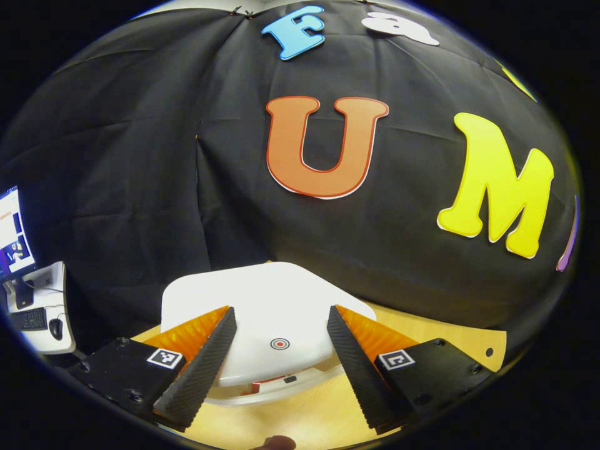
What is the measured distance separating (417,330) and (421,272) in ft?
0.736

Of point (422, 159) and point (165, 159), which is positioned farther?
point (165, 159)

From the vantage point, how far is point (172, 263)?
653 mm

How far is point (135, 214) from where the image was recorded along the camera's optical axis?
515 millimetres

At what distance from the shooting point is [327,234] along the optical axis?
472 millimetres

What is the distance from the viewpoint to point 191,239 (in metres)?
0.679

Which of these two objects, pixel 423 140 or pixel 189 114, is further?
pixel 189 114

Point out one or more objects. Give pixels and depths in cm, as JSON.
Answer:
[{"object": "bin lid", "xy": [265, 300], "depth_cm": 18.3}]

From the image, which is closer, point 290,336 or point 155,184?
point 290,336

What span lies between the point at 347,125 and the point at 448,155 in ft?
0.751

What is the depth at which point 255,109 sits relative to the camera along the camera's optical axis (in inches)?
18.93

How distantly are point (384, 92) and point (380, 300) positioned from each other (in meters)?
0.598

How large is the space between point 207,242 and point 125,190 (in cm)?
39.1

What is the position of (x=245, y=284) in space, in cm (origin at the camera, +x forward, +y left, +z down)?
(20.8, 6.0, 7.6)

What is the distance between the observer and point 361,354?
0.257 ft

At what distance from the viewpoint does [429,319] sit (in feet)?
1.466

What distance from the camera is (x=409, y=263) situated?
0.393m

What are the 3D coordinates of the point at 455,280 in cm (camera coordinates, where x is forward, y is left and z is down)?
(34.2, -36.2, 14.2)
